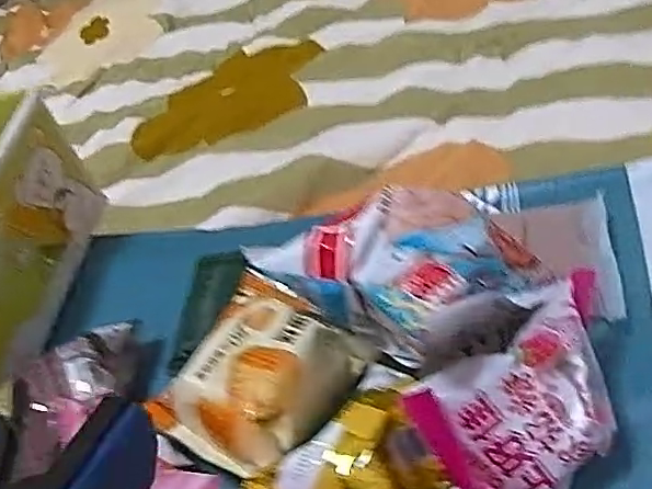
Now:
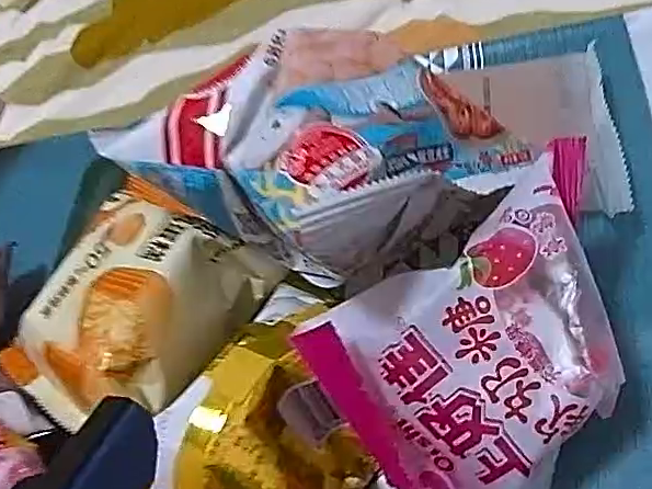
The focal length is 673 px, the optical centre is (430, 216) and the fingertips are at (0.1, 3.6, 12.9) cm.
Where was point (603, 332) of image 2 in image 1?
[603, 397]
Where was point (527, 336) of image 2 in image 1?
[554, 398]
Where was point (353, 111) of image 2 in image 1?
[445, 250]
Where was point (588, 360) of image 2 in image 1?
[593, 414]
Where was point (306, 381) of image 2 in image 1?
[406, 426]
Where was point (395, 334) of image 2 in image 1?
[469, 396]
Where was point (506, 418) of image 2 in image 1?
[540, 450]
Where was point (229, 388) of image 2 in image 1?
[357, 430]
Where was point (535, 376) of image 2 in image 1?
[559, 424]
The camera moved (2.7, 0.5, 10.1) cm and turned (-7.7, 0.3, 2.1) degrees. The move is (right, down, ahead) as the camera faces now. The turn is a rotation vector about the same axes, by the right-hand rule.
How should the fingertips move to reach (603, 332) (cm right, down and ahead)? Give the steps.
In image 1: (603, 397)
Lens distortion: too large to triangulate
Depth by eye ≈ 17.6 cm
Right of the camera ≈ 4.7 cm
Down from the camera ≈ 3.1 cm
From the fingertips = (right, down, depth) - fingertips = (4.7, 3.1, 17.6) - (0.1, 3.6, 12.9) = (4.6, -0.5, 4.7) cm
Would closing now pinch that exact spot? no
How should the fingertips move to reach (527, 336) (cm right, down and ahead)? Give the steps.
In image 1: (554, 398)
Lens distortion: too large to triangulate
Depth by eye ≈ 17.5 cm
Right of the camera = (x - centre x) * depth / focal length = (527 - 430) * 17.5 / 673 = 2.5 cm
Down from the camera = (y - centre y) * depth / focal length = (336 - 216) * 17.5 / 673 = 3.1 cm
From the fingertips = (right, down, depth) - fingertips = (2.5, 3.1, 17.5) - (0.1, 3.6, 12.9) = (2.4, -0.5, 4.6) cm
Would closing now pinch that exact spot? no
